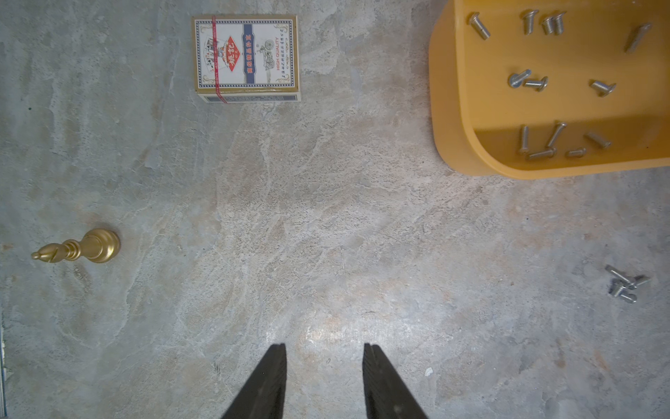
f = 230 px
> Say the depth of the box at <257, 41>.
19.4 centimeters
> Give the along-axis distance from the fingertip plane to the short screw at <473, 21>.
19.9 centimeters
> wrist view, fingers at the short screw at <473, 21>, up or down?
Up
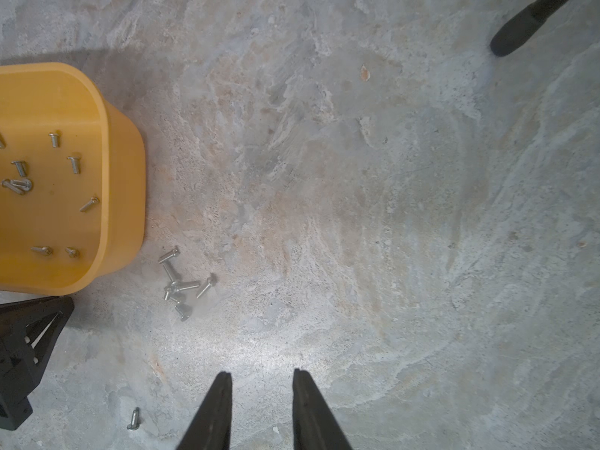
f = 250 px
> Say the depth of the stray screw at <134, 424>.
26.5 centimeters
> wrist view, fingers at the stray screw at <134, 424>, up or down?
Down
